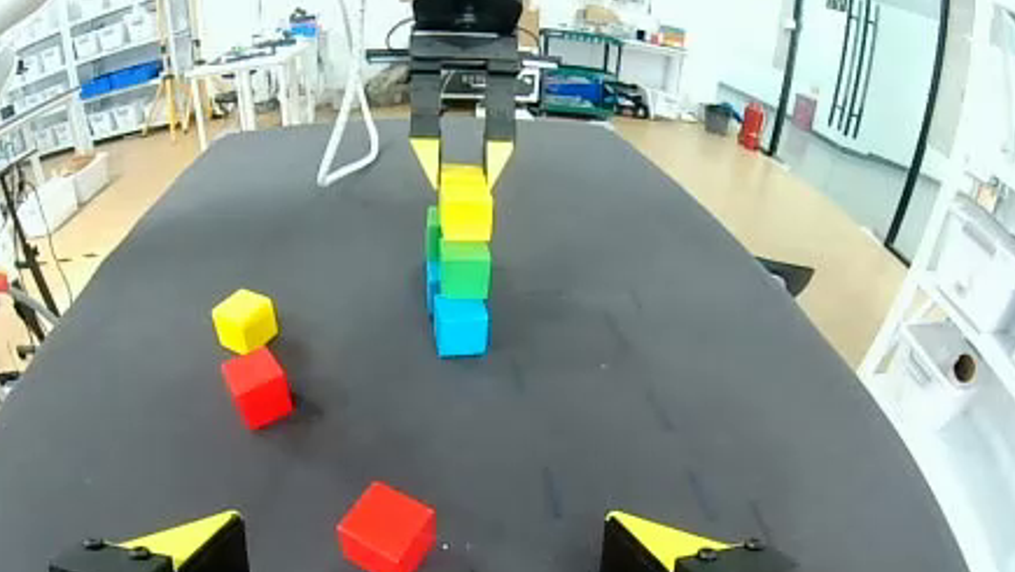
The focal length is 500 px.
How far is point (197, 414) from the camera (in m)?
0.273
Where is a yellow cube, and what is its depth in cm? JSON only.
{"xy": [248, 316], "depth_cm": 29.9}
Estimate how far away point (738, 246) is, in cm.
44.9
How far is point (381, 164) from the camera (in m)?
0.591
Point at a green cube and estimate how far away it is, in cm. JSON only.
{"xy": [465, 264], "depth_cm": 29.5}
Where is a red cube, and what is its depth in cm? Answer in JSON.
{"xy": [253, 377], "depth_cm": 25.5}
